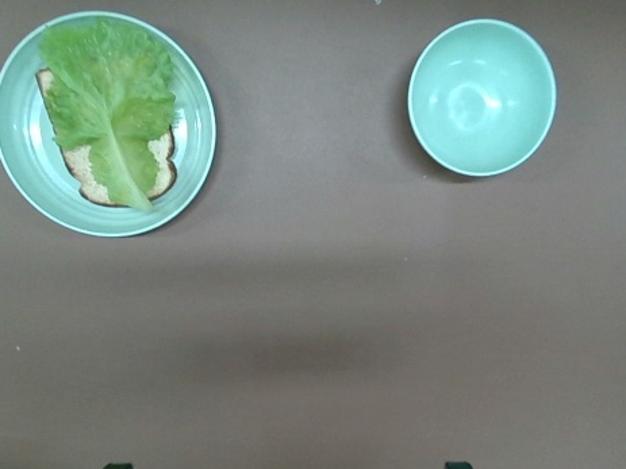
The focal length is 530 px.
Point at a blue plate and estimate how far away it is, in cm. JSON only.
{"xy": [29, 152], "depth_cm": 49.0}
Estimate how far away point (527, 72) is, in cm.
48.0
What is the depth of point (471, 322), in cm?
55.5
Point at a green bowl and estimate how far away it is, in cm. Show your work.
Pixel: (483, 84)
Edges: (482, 19), (482, 175)
Span in the image = 175 − 19 = 156 px
Real span ≈ 13.7 cm
Distance from the camera = focal length × real span ÷ span in the image = 530 × 13.7 ÷ 156 = 46.5 cm
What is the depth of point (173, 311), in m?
0.534
